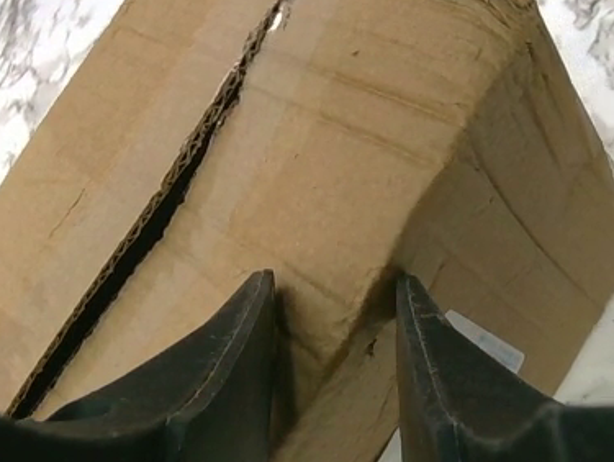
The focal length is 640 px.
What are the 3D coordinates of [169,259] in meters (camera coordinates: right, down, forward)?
(-0.035, 0.007, 0.168)

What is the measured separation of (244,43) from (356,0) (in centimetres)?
3.5

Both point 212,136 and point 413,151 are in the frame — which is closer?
point 413,151

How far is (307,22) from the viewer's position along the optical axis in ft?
0.562

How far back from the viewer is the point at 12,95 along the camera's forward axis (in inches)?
23.88

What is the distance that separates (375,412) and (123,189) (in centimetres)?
9.3

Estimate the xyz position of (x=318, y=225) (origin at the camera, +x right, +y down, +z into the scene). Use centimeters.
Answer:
(0.3, -0.1, 14.7)

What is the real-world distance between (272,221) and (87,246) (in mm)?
61

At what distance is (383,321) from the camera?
14.1 cm

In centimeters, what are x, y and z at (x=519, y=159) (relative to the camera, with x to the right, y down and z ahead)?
(5.3, -1.8, 15.6)

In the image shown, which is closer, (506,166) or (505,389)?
(505,389)

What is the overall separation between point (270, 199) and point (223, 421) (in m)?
0.083

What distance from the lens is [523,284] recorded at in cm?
18.7

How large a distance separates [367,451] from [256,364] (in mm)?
72

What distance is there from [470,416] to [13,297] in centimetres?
16.1

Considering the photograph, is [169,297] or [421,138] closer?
[421,138]

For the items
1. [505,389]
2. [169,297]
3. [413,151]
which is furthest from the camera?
[169,297]

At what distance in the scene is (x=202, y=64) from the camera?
0.614ft

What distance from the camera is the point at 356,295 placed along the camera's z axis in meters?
0.136

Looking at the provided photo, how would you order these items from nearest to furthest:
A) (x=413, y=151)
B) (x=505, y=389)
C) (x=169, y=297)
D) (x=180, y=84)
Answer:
1. (x=505, y=389)
2. (x=413, y=151)
3. (x=169, y=297)
4. (x=180, y=84)

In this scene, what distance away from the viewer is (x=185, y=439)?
65 millimetres

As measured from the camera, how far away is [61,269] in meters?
0.187

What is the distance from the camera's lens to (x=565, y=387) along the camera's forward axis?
271 mm
